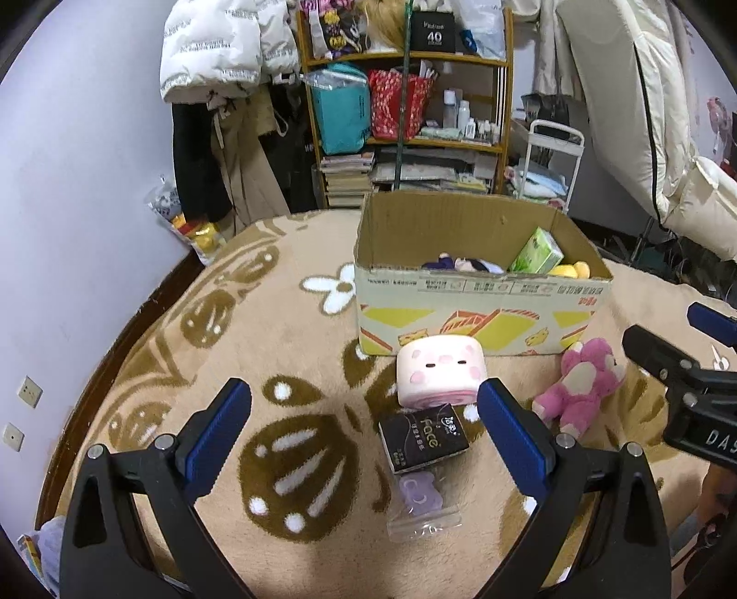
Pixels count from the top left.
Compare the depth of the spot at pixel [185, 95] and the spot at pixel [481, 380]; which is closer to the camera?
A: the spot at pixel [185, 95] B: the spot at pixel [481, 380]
B
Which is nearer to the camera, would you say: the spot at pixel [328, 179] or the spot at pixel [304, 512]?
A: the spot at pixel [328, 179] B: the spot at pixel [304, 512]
B
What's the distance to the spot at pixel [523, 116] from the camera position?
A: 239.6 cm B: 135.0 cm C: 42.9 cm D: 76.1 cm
D
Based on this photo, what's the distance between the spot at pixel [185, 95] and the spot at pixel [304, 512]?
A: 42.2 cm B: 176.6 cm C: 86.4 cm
C
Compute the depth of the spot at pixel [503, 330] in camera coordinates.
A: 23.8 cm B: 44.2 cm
A
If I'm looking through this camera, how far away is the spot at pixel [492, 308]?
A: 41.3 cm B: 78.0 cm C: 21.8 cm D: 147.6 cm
C
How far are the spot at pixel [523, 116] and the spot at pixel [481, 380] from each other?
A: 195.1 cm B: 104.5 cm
B
